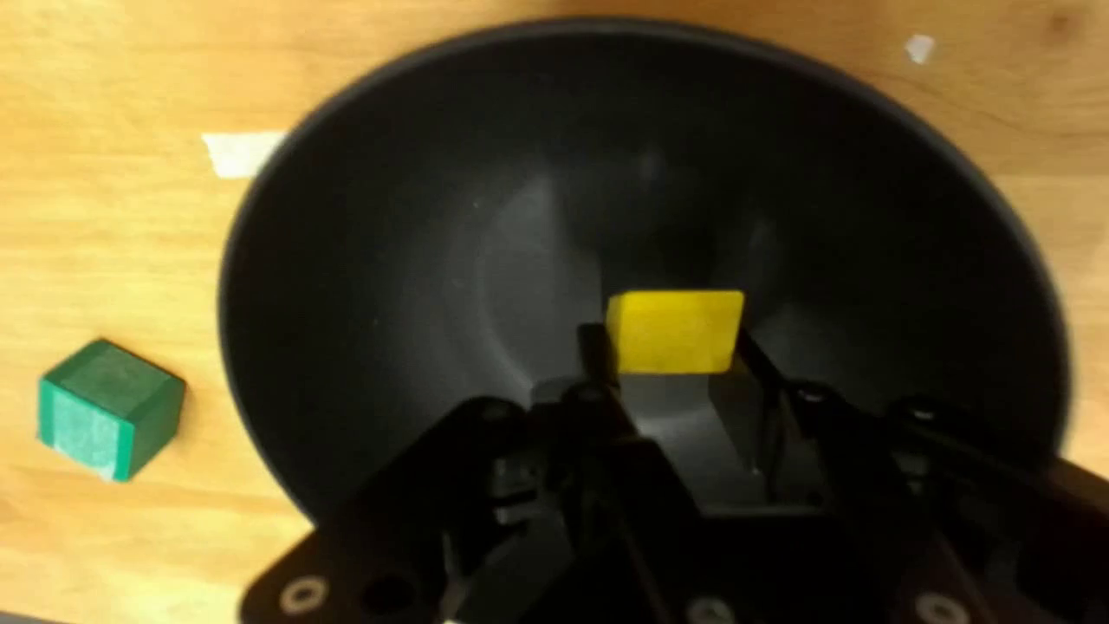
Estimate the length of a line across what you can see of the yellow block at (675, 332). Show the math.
True span ~ 2.0 cm
Edges: (675, 290), (675, 374)
Span in pixels = 374 - 290 = 84 px
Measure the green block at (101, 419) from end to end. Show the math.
True span ~ 4.6 cm
Edges: (79, 462), (135, 355)
Span in pixels = sqrt((135 - 79)**2 + (462 - 355)**2) = 121 px
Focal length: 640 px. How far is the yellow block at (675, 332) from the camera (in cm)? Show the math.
Depth = focal length * true span / span in pixels = 640 * 2.0 / 84 = 15.2 cm
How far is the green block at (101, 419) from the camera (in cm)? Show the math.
Depth = focal length * true span / span in pixels = 640 * 4.6 / 121 = 24.3 cm
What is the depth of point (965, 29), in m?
0.136
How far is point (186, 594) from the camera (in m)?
0.349
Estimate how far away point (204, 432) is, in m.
0.268
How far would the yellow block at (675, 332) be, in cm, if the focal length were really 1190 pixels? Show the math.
Depth = focal length * true span / span in pixels = 1190 * 2.0 / 84 = 28.3 cm
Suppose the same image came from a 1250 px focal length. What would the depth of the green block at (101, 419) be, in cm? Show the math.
Depth = focal length * true span / span in pixels = 1250 * 4.6 / 121 = 47.5 cm
